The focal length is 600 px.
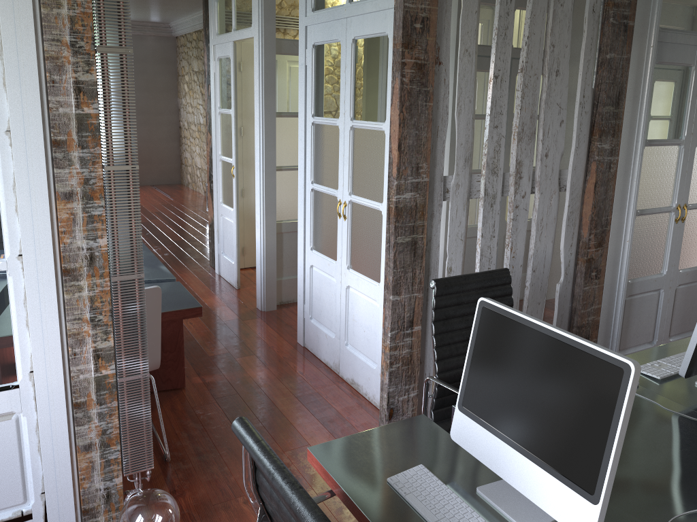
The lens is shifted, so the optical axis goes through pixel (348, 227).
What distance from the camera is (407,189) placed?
2.64 metres

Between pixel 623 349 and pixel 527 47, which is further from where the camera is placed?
pixel 623 349

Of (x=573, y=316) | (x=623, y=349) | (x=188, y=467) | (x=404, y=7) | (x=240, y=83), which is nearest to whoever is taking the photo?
(x=404, y=7)

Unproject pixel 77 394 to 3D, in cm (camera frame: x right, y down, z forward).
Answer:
(-99, 61, 220)

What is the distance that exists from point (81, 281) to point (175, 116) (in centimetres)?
1007

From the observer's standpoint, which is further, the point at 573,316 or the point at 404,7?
the point at 573,316

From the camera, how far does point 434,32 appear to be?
2549 mm

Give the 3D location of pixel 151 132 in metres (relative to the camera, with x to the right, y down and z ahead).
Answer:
(-3.75, -1.80, 11.47)

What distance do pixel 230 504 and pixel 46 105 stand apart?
1795 millimetres

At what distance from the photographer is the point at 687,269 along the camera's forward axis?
394 centimetres

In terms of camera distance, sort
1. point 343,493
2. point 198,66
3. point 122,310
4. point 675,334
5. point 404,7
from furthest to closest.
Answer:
point 198,66
point 675,334
point 404,7
point 122,310
point 343,493

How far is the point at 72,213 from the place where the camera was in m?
2.08

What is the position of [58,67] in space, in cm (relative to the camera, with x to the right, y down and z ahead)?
(-95, -52, 197)

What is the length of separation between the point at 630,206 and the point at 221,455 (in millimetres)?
2586

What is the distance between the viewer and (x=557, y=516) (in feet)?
4.52

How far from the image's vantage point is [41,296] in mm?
2087

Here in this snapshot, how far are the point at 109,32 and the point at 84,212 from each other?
2.05ft

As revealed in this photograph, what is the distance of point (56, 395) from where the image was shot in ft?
7.15

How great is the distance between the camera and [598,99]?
3170 millimetres

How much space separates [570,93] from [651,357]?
316cm

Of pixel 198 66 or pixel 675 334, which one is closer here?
pixel 675 334

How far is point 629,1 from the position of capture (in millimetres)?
3098

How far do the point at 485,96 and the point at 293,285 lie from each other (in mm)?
2611
